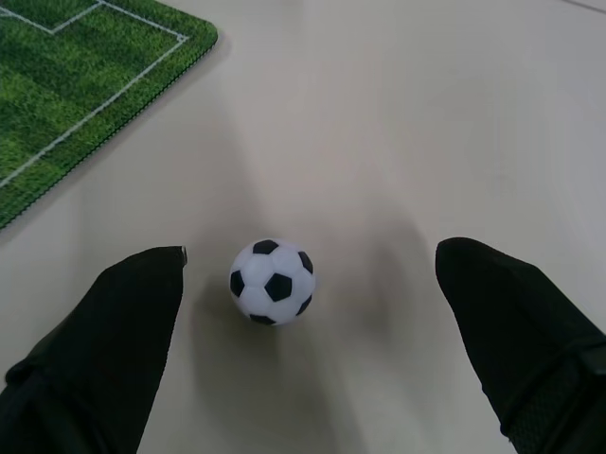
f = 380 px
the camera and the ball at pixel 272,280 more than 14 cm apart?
no

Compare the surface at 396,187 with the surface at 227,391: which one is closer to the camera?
The surface at 227,391 is closer.

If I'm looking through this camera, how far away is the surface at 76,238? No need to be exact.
About 11 cm.

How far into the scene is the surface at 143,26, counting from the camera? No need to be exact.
16 cm, roughly.

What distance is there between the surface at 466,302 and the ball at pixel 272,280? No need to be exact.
I'd say 5 cm.

